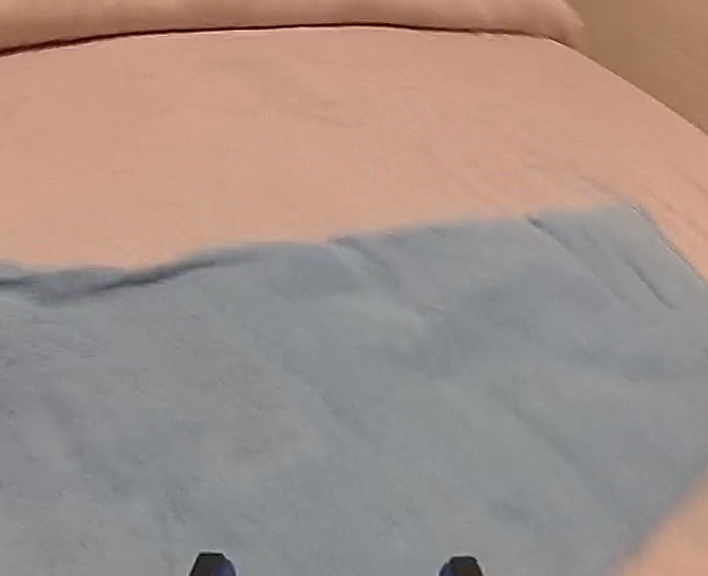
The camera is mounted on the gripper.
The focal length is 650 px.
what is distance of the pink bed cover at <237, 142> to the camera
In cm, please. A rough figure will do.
35cm

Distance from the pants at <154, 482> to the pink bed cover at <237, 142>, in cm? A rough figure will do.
22cm

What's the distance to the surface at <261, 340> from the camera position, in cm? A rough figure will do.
23cm

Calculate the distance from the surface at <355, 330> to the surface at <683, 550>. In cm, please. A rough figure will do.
14cm

